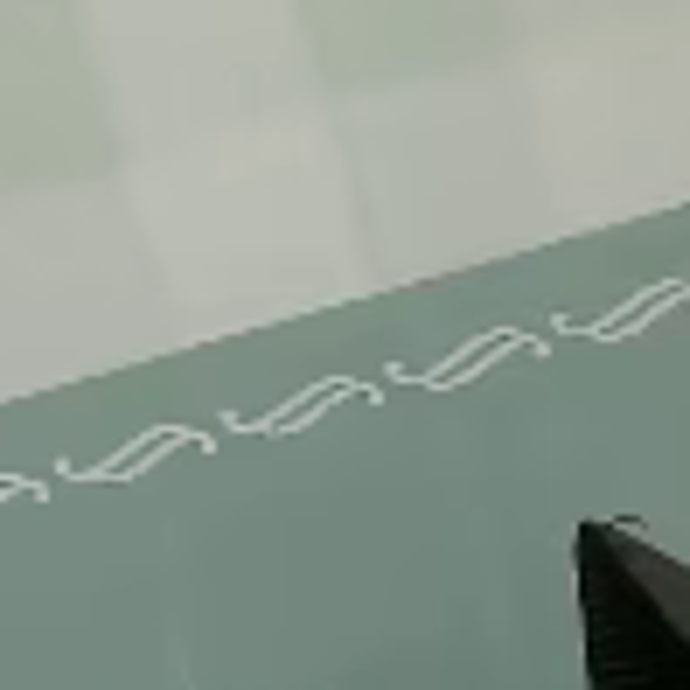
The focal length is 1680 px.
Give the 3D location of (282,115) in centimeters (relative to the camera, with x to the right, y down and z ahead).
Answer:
(-1.2, -4.4, 32.2)

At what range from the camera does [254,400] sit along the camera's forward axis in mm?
335

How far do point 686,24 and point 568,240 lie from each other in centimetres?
4.7

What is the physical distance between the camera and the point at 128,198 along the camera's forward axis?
0.323m

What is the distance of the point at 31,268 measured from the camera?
0.324m

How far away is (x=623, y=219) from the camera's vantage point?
33.4 centimetres

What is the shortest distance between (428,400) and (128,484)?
63 millimetres

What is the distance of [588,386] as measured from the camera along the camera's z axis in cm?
34.2

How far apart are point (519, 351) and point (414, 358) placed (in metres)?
0.021

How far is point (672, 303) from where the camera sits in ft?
1.114

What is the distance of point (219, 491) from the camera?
339 mm

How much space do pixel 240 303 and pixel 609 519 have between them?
89 millimetres

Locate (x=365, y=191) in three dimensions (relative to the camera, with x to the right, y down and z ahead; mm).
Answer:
(4, -30, 327)

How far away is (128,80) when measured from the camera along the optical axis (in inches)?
12.48

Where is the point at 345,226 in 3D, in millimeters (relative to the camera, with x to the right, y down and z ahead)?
(0, -23, 328)

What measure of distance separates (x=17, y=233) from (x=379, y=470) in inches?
3.42

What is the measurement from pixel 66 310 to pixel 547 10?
0.110 m

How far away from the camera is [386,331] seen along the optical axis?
1.098 ft
